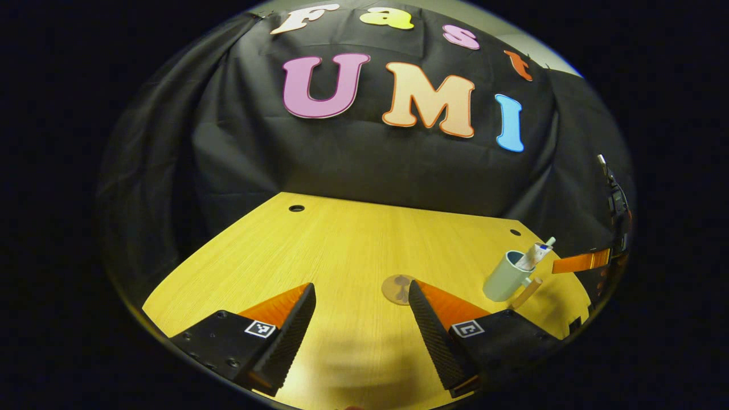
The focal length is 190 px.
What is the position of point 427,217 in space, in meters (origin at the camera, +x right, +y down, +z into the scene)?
(0.222, 0.030, 0.619)

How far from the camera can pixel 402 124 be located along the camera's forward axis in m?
0.547

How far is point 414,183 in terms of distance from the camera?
2.083 feet

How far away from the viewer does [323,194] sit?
26.32 inches

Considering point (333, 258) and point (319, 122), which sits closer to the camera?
point (333, 258)

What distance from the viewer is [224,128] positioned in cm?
49.5

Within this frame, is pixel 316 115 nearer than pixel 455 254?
No

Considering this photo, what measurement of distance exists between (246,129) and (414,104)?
632 mm

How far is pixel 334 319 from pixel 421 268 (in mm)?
224

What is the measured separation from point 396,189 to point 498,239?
17.01 inches

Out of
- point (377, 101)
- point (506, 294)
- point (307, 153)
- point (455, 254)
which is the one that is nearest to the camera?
point (506, 294)

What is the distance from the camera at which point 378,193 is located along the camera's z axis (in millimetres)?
656

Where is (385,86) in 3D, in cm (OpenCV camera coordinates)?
(7.1, -48.4, 49.1)

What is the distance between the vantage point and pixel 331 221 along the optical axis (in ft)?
1.716

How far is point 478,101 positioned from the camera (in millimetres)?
492

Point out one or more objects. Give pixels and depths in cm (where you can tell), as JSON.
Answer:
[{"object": "cup", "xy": [504, 277], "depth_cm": 24.2}, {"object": "coaster", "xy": [397, 287], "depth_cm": 30.7}, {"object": "tube", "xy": [534, 254]}]

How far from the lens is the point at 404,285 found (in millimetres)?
315

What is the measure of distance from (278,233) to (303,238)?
2.84 inches
